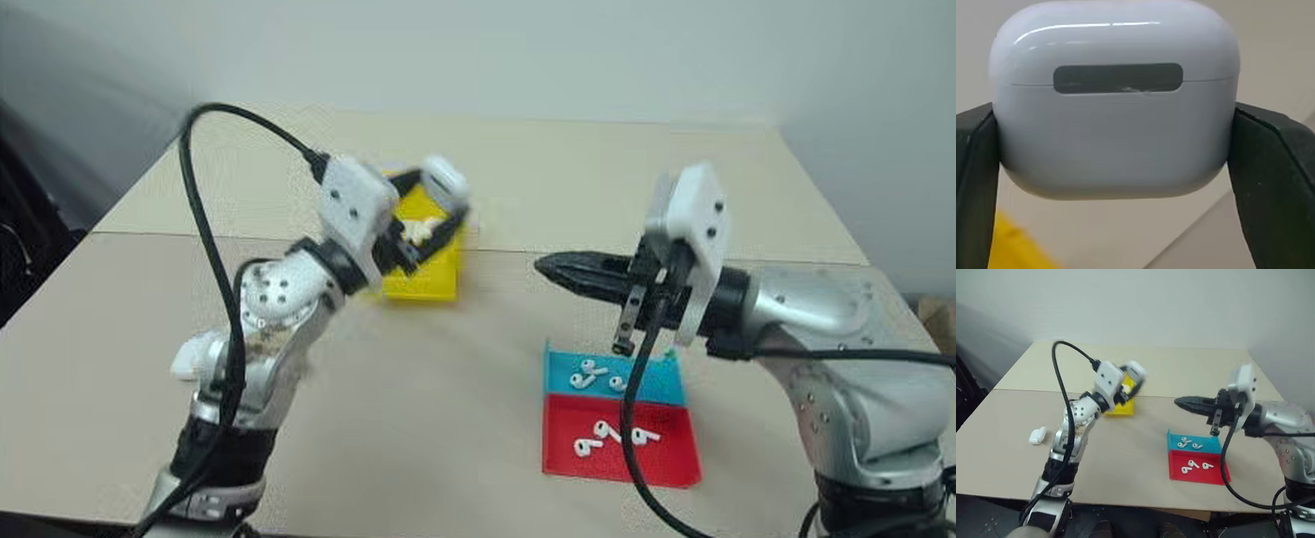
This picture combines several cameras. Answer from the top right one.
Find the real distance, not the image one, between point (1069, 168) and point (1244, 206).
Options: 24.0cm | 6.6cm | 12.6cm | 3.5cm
3.5cm

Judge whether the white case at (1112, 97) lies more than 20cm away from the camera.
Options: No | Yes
No

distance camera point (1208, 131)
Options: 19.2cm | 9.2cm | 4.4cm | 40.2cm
9.2cm

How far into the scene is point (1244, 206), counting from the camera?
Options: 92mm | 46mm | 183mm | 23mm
92mm

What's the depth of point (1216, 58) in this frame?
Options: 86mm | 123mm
86mm

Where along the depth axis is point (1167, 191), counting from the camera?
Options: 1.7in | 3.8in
3.8in

